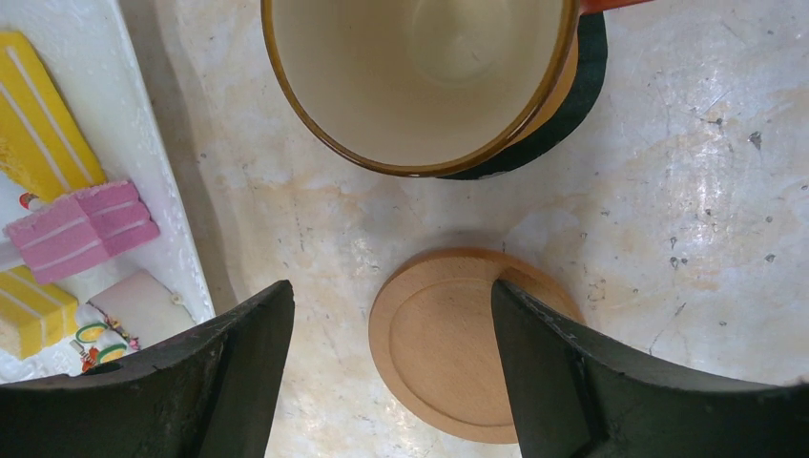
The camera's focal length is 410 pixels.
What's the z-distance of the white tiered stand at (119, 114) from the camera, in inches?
Looks like 7.3 in.
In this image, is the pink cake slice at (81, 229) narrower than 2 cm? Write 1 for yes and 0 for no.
0
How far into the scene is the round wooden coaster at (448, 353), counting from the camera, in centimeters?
Around 16.7 cm.
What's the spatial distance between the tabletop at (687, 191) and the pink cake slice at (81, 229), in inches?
About 9.3 in.
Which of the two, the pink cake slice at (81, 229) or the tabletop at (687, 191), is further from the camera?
Farther: the pink cake slice
